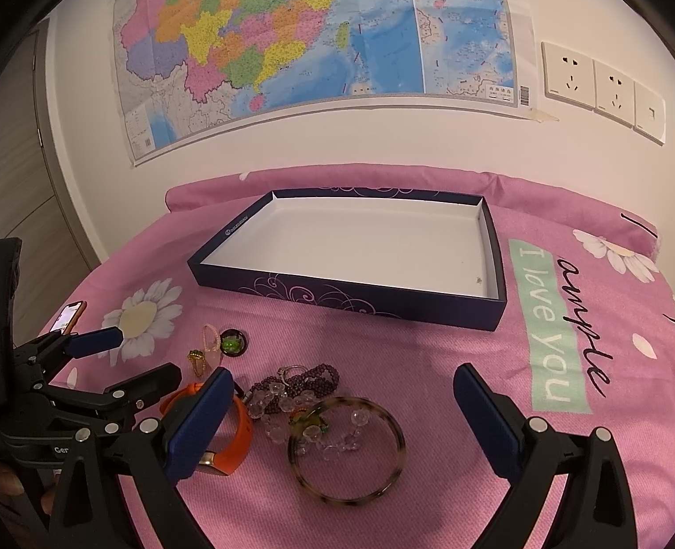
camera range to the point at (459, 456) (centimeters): 11
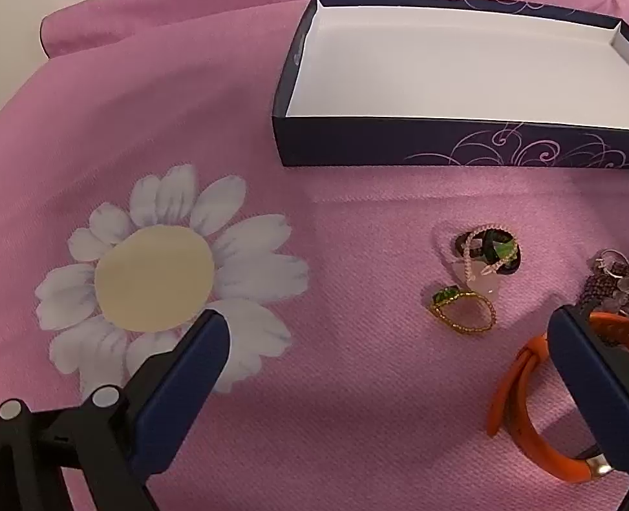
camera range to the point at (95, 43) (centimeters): 38
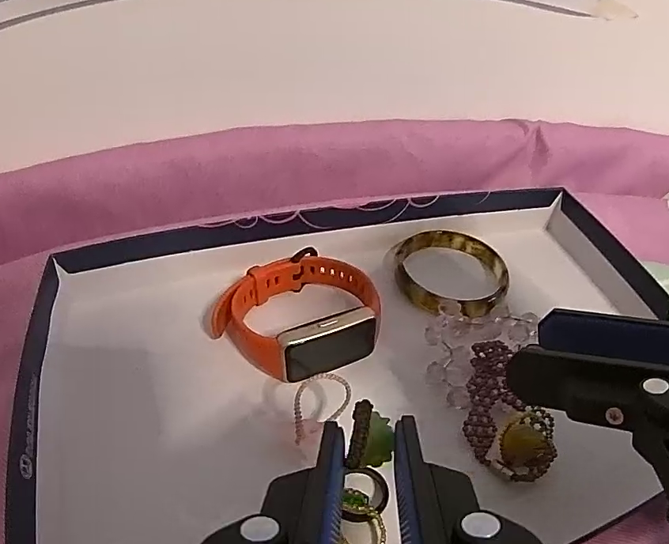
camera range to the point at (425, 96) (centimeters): 31
